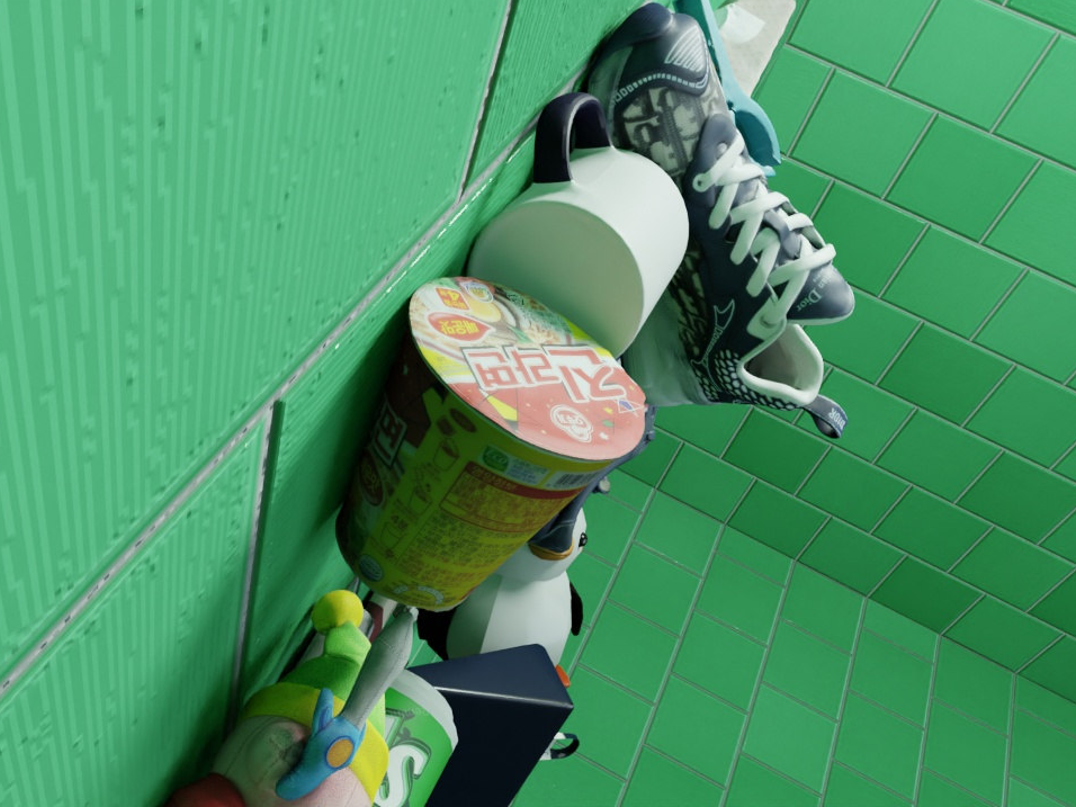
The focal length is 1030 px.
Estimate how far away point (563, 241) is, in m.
0.427
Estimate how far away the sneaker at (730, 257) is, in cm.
55.5
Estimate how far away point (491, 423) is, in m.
0.365
